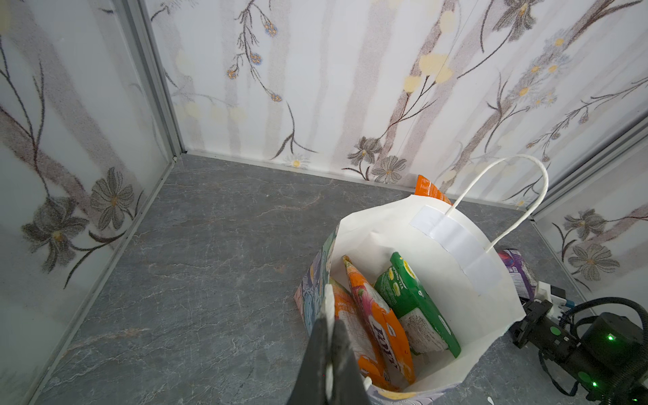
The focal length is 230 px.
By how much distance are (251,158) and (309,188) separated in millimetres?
193

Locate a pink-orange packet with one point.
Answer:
[377,315]

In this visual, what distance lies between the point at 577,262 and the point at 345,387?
95.7cm

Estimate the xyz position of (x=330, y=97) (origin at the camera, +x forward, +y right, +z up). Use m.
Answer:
(0.535, 0.005, 0.229)

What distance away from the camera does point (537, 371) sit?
46.9 centimetres

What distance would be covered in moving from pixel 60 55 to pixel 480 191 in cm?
100.8

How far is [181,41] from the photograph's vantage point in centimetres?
42.7

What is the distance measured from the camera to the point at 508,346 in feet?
1.589

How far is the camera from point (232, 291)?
406 millimetres

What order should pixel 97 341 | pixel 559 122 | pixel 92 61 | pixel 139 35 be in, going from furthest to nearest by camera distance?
pixel 559 122, pixel 139 35, pixel 92 61, pixel 97 341

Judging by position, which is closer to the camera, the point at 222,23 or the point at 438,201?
the point at 438,201

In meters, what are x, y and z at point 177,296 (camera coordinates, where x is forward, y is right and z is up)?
(0.380, -0.255, -0.152)

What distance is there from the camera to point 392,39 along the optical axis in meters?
0.459

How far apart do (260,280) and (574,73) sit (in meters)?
0.801

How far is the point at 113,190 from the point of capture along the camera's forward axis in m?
0.427

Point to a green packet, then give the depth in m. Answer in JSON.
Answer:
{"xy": [410, 297], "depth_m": 0.302}

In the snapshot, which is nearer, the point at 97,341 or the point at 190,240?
the point at 97,341

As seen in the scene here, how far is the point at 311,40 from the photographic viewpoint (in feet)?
1.463

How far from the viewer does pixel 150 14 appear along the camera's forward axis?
1.292ft

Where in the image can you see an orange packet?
[345,315]
